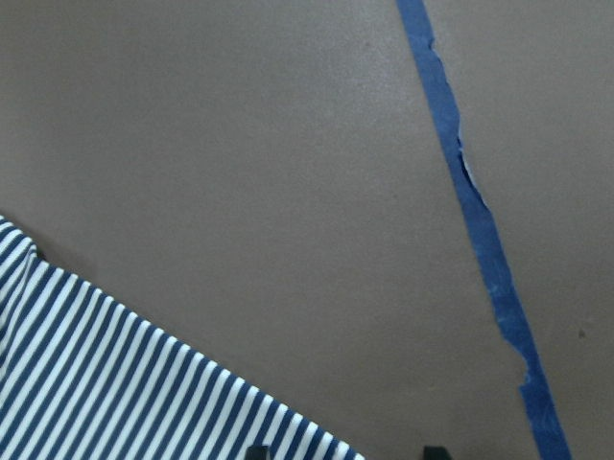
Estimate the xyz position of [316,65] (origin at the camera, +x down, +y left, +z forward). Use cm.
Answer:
(-6.7, -0.3, 18.2)

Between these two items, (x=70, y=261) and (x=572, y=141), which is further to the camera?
(x=70, y=261)

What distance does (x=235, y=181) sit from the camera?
0.593 ft

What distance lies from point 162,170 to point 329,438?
124 millimetres

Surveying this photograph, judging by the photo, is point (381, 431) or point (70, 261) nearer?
point (381, 431)

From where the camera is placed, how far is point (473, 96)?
0.172m

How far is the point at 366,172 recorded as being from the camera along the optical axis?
0.571ft

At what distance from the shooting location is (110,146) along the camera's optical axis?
190 millimetres

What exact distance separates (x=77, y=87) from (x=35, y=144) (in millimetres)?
31

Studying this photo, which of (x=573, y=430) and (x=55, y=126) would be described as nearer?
(x=573, y=430)

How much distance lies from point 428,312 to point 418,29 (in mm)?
112

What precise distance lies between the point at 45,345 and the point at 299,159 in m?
0.127

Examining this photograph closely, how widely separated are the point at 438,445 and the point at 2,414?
0.171 m

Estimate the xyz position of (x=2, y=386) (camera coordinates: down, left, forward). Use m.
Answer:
(0.064, 0.123, 0.178)

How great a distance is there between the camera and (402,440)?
0.526ft

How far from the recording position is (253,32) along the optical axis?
0.616ft

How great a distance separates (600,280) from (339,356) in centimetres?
9.8

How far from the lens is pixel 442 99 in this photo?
17.4 centimetres

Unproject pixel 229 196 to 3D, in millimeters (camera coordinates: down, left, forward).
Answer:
(-13, 32, 180)

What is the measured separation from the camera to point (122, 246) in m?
0.184

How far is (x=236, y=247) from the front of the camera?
0.177 meters
